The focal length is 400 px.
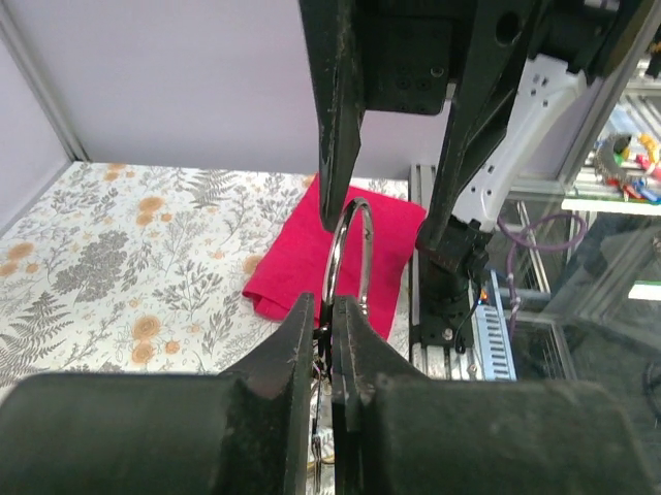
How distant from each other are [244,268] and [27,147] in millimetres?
527

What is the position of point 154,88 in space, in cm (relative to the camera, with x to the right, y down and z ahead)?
(-34.2, -31.6, 76.3)

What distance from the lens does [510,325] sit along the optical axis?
562 millimetres

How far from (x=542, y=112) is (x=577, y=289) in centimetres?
32.4

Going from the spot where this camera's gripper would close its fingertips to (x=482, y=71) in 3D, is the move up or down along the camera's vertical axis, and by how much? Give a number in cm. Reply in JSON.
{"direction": "up", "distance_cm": 8.2}

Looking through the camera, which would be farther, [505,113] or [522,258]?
[522,258]

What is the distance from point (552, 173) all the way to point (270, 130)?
1.863ft

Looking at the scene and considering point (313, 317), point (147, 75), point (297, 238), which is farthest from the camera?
point (147, 75)

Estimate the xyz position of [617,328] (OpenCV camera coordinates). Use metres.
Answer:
(0.414, 0.110, 0.579)

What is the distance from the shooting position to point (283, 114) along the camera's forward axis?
774 millimetres

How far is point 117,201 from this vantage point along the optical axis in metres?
0.755

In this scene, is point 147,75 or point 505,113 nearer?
point 505,113

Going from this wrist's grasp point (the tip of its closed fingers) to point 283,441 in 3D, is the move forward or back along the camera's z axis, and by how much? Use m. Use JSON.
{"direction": "back", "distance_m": 0.098}

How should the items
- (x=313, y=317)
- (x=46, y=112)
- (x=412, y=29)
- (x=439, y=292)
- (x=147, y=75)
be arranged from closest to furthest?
1. (x=313, y=317)
2. (x=412, y=29)
3. (x=439, y=292)
4. (x=147, y=75)
5. (x=46, y=112)

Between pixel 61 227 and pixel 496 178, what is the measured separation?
28.29 inches

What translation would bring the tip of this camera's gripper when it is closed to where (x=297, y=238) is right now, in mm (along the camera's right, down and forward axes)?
(-53, -41, 505)

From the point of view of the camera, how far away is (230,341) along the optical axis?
0.548 meters

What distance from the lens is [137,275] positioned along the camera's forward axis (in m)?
0.629

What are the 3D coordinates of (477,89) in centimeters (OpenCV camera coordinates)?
(5.1, -5.8, 14.2)

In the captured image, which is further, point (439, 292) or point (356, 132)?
point (439, 292)

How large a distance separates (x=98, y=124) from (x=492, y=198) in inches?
31.34

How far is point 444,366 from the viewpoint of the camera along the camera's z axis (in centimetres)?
51.9

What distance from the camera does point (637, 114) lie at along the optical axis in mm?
957

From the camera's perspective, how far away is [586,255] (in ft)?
2.201

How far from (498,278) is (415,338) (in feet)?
0.592

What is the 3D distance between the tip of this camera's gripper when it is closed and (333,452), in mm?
365

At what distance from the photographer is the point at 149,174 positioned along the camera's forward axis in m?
0.811
